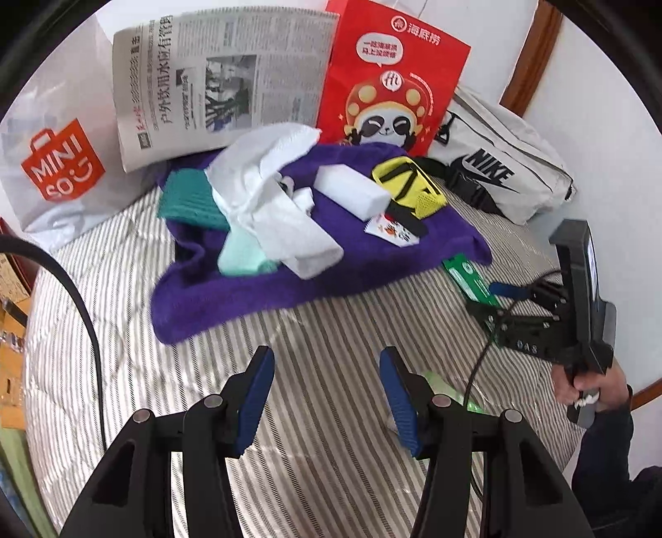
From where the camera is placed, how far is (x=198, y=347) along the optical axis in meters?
0.18

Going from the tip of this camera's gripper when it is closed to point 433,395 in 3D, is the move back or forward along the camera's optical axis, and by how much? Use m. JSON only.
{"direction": "back", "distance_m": 0.053}

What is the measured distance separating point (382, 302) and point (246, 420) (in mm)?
190

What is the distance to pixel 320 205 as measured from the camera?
29.5 cm

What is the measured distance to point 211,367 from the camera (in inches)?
7.00

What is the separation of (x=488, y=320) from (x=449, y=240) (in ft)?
0.32

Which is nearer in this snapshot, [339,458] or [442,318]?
[339,458]

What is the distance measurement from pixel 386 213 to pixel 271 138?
16.8 centimetres

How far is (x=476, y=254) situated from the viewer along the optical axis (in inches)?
11.67

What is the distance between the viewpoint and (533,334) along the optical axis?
16.4 centimetres

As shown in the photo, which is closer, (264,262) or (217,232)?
(264,262)

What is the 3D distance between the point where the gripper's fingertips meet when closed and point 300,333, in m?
0.08

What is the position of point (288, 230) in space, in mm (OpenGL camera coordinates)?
(-31, 45, -199)

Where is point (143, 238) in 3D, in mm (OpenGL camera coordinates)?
(-209, 56, -230)

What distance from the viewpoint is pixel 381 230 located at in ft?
0.92

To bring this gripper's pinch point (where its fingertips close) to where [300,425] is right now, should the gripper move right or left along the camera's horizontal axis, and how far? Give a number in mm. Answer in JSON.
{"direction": "left", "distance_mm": 20}

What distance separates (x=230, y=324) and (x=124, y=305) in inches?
4.51

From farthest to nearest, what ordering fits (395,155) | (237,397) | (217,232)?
(395,155) > (217,232) > (237,397)

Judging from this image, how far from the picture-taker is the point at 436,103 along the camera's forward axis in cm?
31.4

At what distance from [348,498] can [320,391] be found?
9.0 cm

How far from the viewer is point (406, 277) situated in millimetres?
263

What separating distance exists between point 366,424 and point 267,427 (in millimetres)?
76

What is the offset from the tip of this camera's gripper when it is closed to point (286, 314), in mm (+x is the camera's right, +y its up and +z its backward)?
(-35, 11, -85)

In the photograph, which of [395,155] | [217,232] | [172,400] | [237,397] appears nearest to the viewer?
[237,397]

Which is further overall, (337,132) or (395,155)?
(395,155)

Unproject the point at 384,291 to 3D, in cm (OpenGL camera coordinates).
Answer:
(5.7, -0.4, -24.8)

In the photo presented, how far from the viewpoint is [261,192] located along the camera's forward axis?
225mm
